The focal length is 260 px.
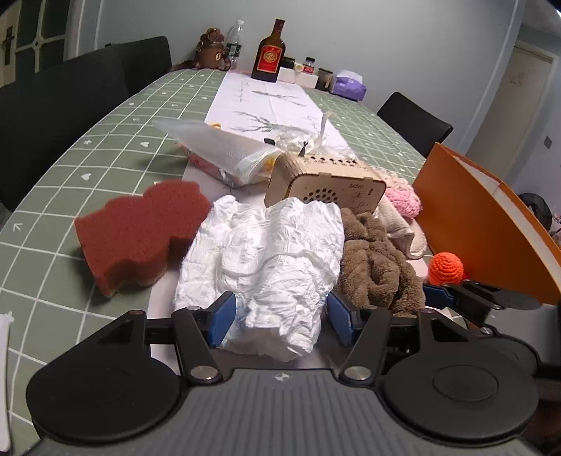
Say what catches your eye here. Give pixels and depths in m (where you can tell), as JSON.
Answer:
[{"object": "clear plastic bag", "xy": [224, 151]}, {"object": "dark red sponge", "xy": [140, 232], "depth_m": 0.172}, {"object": "crumpled white cloth", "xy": [267, 260], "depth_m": 0.152}]

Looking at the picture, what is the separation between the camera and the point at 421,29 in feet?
2.712

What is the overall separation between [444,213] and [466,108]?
1.400 metres

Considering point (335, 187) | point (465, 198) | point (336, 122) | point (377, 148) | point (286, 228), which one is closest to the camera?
point (286, 228)

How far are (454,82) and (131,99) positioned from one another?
149.4cm

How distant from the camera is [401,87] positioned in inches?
41.47

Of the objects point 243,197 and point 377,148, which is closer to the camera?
point 243,197

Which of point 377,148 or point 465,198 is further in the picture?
point 377,148

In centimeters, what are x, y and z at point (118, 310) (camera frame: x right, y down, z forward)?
(-11.7, 5.4, 15.5)

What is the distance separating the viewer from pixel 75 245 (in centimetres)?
17.7

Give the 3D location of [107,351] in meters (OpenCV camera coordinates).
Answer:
(-0.053, 0.036, 0.060)

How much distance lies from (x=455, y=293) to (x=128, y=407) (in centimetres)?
20.9

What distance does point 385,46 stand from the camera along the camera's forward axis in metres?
0.903

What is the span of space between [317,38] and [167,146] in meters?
0.943

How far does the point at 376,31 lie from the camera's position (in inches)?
33.48

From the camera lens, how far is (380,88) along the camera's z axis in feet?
3.463

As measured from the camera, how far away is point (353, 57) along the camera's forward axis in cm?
94.6

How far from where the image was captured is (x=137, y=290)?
0.566 feet
